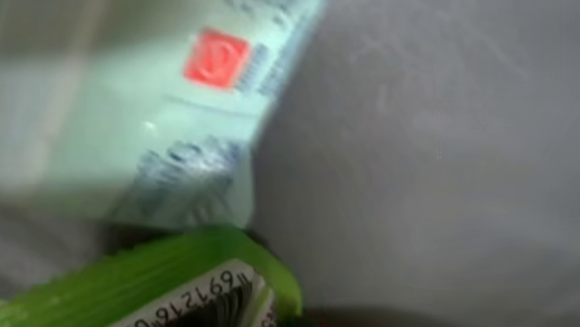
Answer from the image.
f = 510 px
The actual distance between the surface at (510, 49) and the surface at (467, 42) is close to 0.3 inches.
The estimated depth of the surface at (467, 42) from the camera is 3.9 inches.
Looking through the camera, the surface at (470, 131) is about 4.2 inches away.
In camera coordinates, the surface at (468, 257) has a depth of 4.6 inches.
